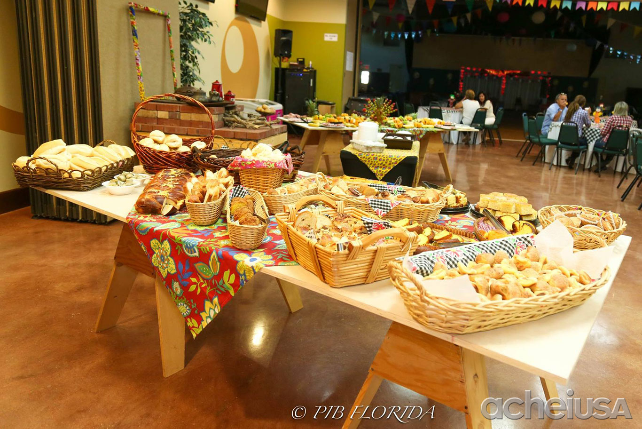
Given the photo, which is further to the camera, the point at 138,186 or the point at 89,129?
the point at 89,129

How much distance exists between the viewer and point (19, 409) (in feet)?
6.46

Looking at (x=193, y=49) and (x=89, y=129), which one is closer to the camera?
(x=89, y=129)

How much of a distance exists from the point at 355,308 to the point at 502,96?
15.2 meters

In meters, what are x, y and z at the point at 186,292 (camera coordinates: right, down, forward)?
(-0.52, 0.30, 1.92)

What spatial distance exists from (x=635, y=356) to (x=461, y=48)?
1480 centimetres

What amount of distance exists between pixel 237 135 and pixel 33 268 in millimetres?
2058

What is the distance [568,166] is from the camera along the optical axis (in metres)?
8.77

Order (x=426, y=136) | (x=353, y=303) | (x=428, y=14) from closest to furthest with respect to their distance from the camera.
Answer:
(x=353, y=303), (x=426, y=136), (x=428, y=14)

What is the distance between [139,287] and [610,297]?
10.3 ft

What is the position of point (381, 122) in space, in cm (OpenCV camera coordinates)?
(85, -129, 691)

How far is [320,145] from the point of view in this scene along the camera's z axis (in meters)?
6.45

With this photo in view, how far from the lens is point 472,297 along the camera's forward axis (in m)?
1.21

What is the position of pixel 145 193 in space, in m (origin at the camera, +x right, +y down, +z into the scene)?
(-0.74, -0.09, 2.08)

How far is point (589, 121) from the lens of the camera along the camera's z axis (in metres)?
8.29

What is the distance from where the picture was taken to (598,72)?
15.3 meters

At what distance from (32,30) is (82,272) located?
2055 millimetres

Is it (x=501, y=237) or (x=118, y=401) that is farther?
(x=118, y=401)

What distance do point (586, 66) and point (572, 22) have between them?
150cm

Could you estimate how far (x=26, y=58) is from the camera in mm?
3953

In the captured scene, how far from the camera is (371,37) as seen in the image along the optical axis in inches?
561

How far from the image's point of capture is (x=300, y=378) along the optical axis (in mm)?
2275

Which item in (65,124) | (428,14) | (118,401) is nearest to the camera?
(118,401)
